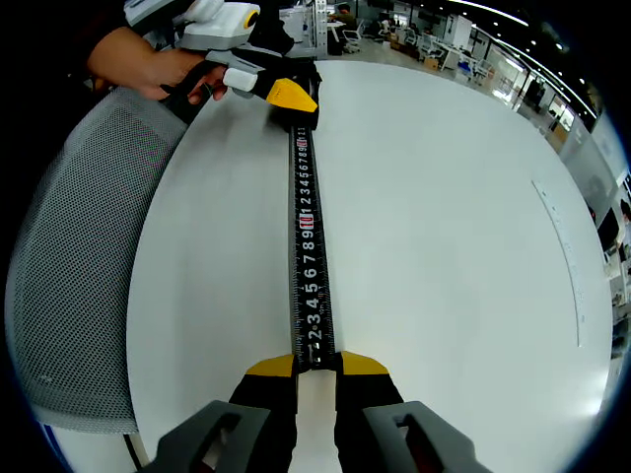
is point (x=465, y=232) more distant from the lens than point (x=210, y=352) Yes.
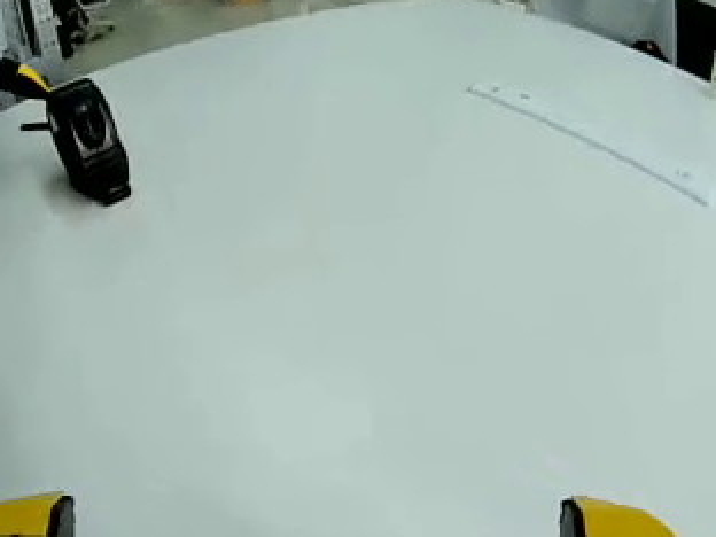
is point (x=235, y=483) more distant from the lens than point (x=283, y=63) No.
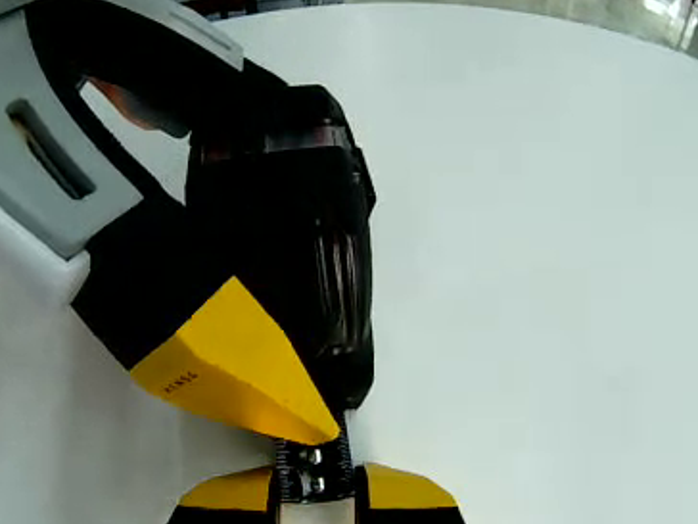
is point (x=424, y=187) more distant from the lens than point (x=376, y=43) No.
